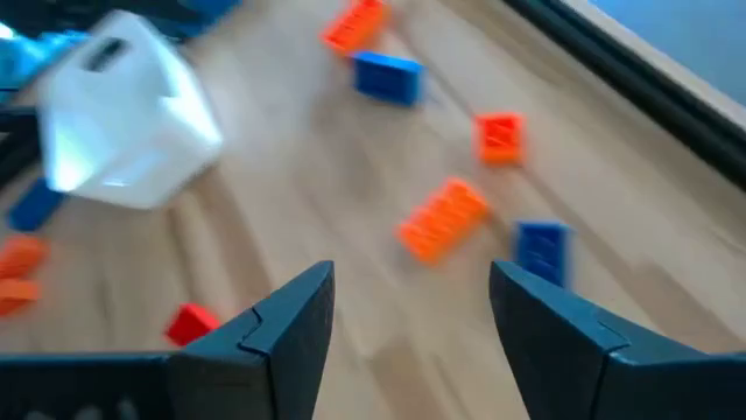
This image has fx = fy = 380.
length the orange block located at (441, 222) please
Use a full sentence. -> The longest side of the orange block located at (441, 222) is approximately 6.5 cm.
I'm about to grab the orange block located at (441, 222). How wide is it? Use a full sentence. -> The orange block located at (441, 222) is approximately 3.6 cm in width.
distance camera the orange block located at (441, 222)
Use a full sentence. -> Looking through the camera, the orange block located at (441, 222) is about 28.4 cm away.
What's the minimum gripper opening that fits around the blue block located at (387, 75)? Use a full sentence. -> The span of the blue block located at (387, 75) from edge to edge is 3.8 cm.
